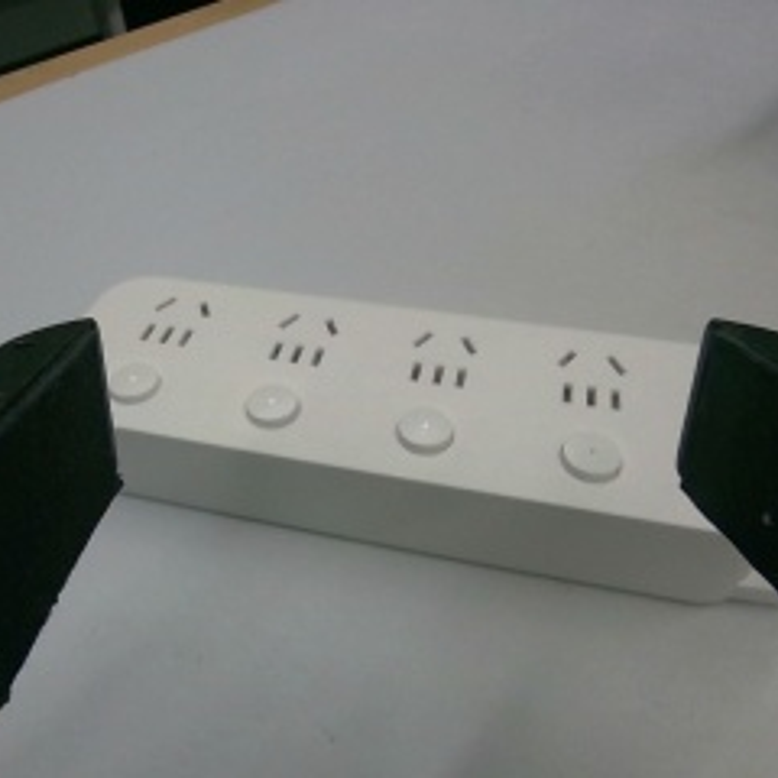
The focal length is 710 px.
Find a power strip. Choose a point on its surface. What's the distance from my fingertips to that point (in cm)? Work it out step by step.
Where the fingertips would meet: pixel (409, 401), depth ≈ 11.2 cm
Power strip: pixel (419, 429), depth ≈ 18.3 cm
Ahead = object depth - fingertip depth = 18.3 - 11.2 = 7.1 cm
Right of the fingertips ≈ 0.9 cm
Down from the fingertips ≈ 0.8 cm
Straight-line distance = √(ahead² + right² + down²) = √(7.1² + 0.9² + 0.8²) = 7.2 cm
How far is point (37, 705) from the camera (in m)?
0.168
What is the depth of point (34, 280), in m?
0.297
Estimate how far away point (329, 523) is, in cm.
19.5
